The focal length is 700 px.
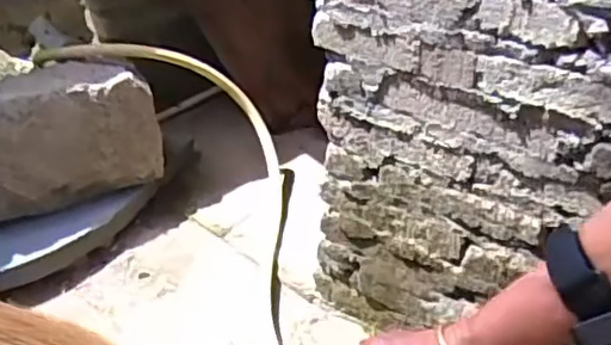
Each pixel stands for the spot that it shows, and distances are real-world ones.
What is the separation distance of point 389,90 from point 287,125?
0.80m

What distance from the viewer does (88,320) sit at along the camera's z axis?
1.14m

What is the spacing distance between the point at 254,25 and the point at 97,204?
21.27 inches

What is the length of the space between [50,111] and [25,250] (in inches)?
10.26

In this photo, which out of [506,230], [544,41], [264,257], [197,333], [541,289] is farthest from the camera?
[264,257]

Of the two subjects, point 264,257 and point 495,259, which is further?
point 264,257

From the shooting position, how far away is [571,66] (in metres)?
0.71

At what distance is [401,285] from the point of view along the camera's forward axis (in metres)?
1.01

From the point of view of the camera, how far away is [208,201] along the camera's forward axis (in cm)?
140.2

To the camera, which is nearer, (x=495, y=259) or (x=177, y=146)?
(x=495, y=259)

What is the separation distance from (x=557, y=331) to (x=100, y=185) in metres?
1.04

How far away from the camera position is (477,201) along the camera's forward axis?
87.4cm

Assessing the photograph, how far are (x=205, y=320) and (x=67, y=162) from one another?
383 mm

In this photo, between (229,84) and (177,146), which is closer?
(229,84)

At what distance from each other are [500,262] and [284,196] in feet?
1.87

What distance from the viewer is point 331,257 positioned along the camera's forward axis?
3.540 feet

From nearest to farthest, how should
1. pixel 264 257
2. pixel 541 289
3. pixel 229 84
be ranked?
pixel 541 289, pixel 264 257, pixel 229 84

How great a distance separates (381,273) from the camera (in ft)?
3.36

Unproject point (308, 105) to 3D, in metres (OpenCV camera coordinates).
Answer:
(0.007, -0.158, 1.655)

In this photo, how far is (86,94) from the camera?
121.0 cm

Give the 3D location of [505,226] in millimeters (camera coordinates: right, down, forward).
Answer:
(249, 67, 863)

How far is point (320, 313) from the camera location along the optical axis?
44.67 inches

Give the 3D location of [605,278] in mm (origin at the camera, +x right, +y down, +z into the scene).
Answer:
(160, 57, 368)
